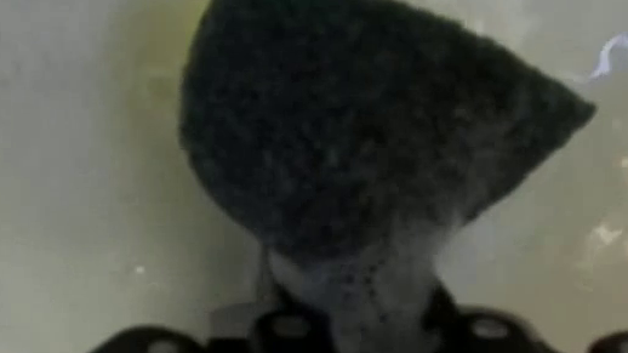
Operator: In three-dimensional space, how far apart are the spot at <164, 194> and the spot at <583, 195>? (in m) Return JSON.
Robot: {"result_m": 0.082}
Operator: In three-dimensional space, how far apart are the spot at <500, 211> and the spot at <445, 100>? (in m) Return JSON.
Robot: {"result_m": 0.046}
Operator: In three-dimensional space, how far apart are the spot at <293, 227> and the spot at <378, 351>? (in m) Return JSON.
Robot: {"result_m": 0.023}
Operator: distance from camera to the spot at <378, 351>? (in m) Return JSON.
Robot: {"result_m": 0.141}
